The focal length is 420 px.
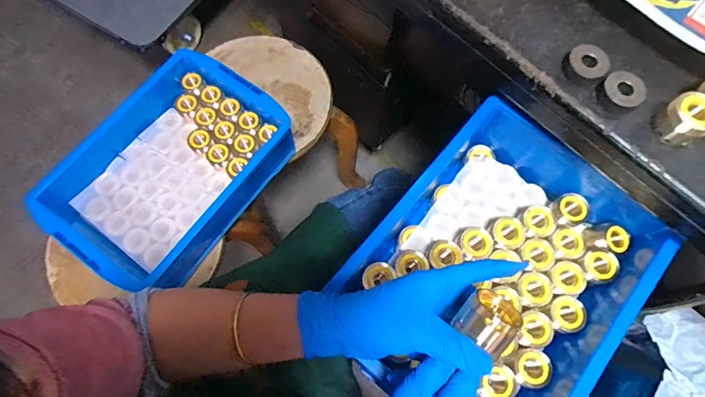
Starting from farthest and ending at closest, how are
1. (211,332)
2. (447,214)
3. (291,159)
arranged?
(291,159) → (447,214) → (211,332)

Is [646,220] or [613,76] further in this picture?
[646,220]

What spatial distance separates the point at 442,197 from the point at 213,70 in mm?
455

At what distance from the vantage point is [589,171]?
52.6 cm

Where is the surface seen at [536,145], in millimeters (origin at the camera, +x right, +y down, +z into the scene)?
(245, -70, 554)

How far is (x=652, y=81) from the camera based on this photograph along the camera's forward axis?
0.428 m

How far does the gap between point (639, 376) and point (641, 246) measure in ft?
0.849

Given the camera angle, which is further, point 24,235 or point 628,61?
point 24,235

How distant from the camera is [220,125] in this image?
68.8 cm

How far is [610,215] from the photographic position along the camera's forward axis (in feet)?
1.745

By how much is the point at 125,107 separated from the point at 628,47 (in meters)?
0.682

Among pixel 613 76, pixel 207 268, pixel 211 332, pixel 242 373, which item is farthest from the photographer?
pixel 207 268

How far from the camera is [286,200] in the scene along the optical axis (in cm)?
121.7

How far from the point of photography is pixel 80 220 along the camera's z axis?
0.681 metres

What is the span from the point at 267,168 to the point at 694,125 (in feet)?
1.812

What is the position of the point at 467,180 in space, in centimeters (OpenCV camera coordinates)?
(15.5, -2.5, 56.5)

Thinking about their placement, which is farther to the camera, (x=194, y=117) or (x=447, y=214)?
(x=194, y=117)

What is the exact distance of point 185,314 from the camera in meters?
0.356

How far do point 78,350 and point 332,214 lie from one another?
40.0 cm

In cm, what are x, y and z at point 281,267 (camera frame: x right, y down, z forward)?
(-10.1, 9.9, 59.4)

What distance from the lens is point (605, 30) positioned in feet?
1.481

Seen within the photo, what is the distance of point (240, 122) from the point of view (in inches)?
27.13

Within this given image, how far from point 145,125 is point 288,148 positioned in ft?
0.797
